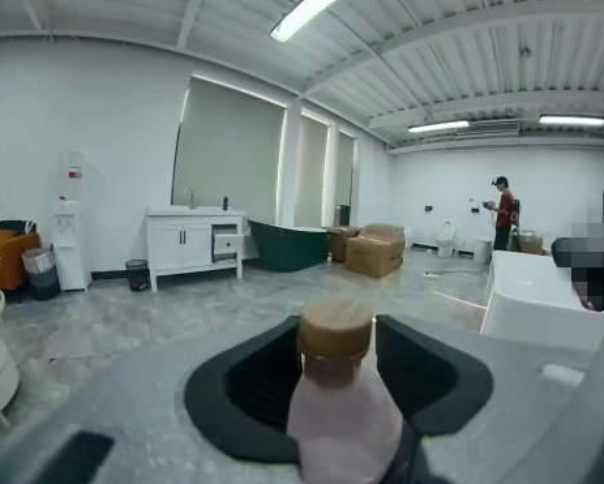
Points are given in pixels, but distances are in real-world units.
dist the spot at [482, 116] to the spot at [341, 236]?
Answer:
Around 366.0 cm.
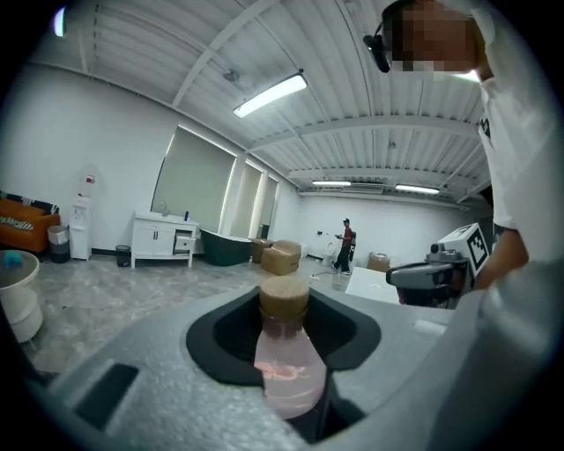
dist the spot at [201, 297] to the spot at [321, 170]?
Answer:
Around 404.5 cm.
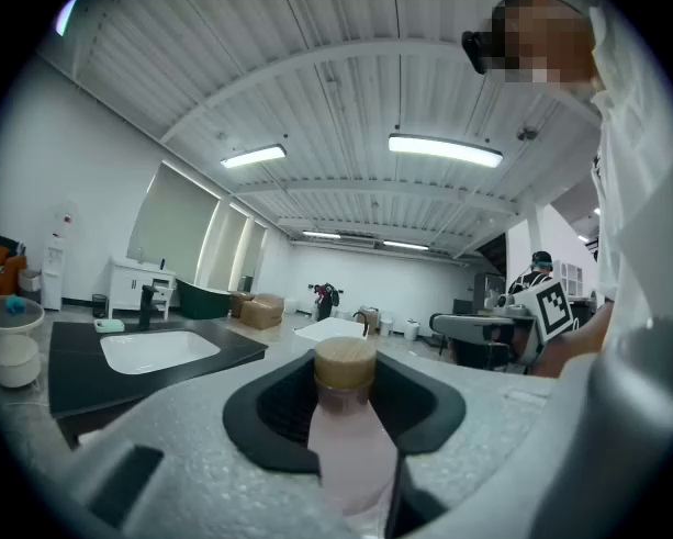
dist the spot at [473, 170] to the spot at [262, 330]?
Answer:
Around 448.5 cm.
